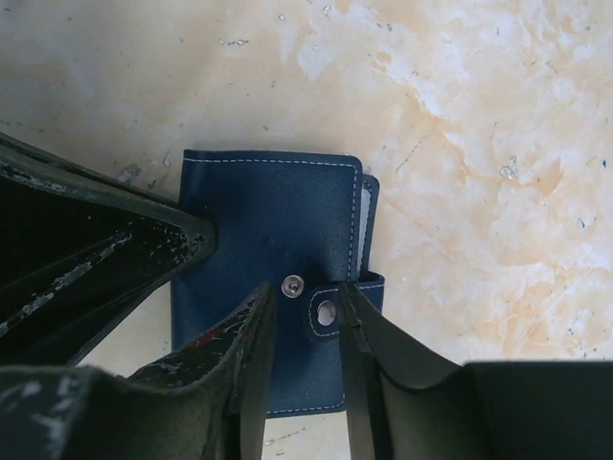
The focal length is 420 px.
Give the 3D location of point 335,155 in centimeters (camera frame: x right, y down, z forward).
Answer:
(1.1, -2.9, 16.0)

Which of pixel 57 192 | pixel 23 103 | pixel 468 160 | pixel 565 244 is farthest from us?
pixel 565 244

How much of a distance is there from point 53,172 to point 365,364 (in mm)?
85

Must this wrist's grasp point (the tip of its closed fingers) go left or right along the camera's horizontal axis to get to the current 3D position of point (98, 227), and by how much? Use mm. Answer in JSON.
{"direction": "left", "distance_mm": 59}

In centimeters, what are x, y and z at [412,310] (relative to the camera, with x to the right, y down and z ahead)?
(5.1, 3.9, 19.8)

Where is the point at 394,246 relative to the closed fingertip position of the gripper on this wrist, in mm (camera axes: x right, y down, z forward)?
(40, -14, 42)

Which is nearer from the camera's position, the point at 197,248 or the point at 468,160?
the point at 197,248

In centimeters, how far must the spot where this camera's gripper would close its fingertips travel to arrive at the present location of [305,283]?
1.5

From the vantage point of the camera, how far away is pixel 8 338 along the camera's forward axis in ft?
0.337

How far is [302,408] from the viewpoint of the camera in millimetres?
170

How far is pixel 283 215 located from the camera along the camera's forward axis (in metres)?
0.157

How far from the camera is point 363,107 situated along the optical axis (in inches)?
7.01

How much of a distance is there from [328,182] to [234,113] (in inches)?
1.83

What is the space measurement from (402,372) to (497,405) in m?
0.039

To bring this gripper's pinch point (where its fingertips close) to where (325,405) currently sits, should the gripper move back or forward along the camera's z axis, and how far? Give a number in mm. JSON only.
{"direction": "forward", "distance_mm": 23}

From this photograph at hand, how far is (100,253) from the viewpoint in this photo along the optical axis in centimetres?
12.0

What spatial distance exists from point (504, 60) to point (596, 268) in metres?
0.128

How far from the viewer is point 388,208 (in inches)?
7.38

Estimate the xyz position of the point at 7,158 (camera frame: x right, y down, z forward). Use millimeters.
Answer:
(-62, -15, 87)

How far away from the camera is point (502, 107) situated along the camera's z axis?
0.196 meters

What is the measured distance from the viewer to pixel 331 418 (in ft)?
0.640

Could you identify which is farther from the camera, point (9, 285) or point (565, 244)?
point (565, 244)

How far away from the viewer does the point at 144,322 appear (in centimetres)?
16.7

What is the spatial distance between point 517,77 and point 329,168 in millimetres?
113

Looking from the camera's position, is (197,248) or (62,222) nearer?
(62,222)

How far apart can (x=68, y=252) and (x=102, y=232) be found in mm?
10

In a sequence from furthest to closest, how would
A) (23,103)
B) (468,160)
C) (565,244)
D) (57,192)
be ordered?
(565,244)
(468,160)
(23,103)
(57,192)
